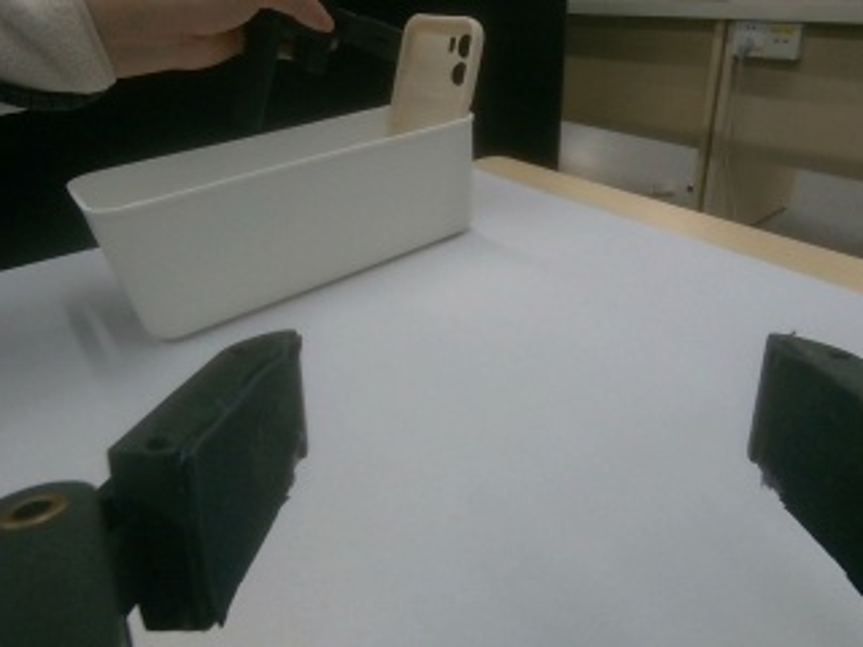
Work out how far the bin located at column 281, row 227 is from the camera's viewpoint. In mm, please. roughly 392 mm
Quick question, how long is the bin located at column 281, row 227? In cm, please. roughly 26.0 cm
